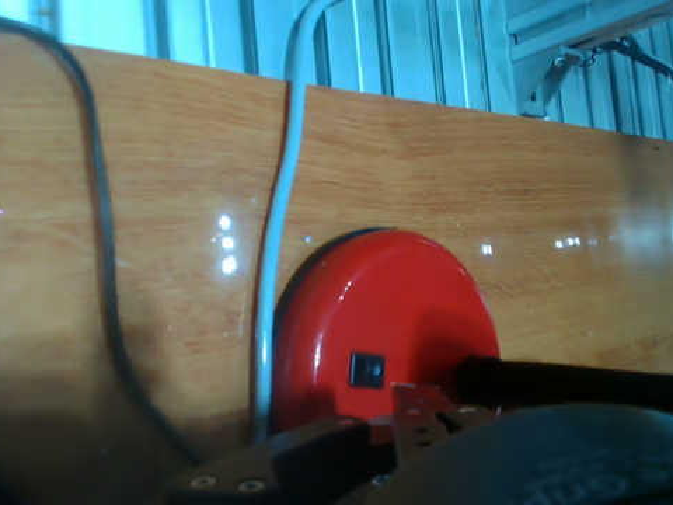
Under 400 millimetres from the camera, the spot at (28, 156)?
yes

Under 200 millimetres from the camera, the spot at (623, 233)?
no

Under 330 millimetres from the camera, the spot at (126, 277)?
yes

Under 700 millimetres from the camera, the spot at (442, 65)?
yes

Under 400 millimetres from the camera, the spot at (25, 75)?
yes

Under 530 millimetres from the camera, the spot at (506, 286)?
yes

